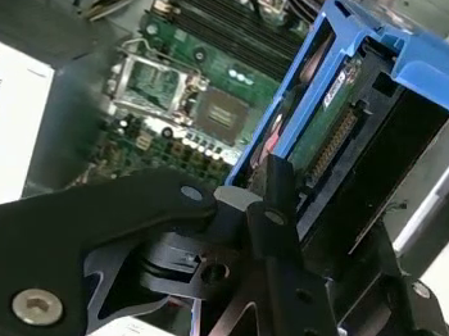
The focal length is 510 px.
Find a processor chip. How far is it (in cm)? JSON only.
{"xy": [220, 112], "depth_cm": 44.2}
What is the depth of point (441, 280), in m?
0.531
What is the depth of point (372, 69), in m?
0.130
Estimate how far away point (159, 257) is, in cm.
10.5
